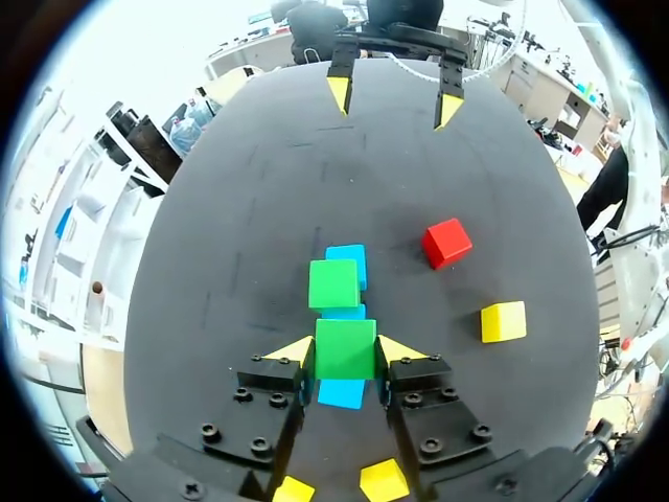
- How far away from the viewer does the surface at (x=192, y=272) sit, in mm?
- About 216 mm.
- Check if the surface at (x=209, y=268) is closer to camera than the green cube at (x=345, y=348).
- nope
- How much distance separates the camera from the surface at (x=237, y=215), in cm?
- It's roughly 23.7 cm from the lens.
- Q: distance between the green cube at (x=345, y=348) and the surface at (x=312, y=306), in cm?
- I get 3.9 cm.
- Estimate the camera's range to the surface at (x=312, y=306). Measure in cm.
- 12.8 cm.
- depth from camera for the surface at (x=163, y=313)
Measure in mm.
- 200 mm, roughly.
